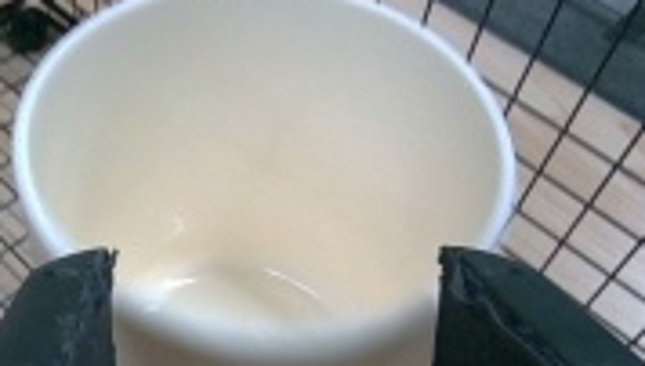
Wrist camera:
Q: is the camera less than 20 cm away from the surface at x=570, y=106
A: no
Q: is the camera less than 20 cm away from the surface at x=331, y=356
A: yes
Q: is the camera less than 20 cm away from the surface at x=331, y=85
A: yes
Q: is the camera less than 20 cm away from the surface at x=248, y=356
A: yes
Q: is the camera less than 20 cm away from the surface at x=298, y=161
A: yes
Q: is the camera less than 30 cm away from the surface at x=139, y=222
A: yes
